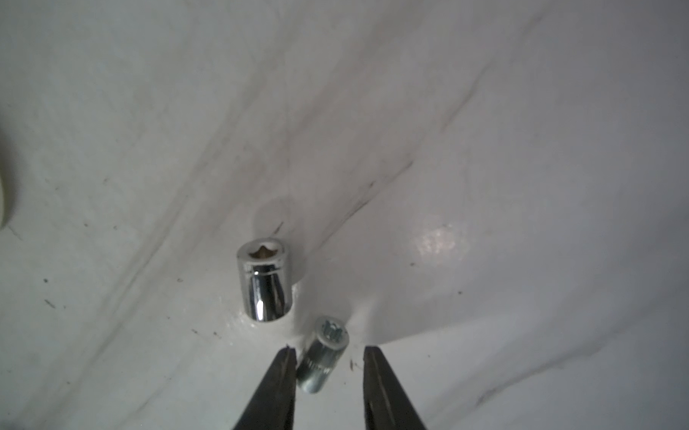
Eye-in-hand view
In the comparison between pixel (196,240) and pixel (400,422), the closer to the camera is pixel (400,422).
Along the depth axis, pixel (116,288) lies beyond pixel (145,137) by 0.020 m.
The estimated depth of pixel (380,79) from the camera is 0.071 m.
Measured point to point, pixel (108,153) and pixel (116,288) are 0.052 m apart.
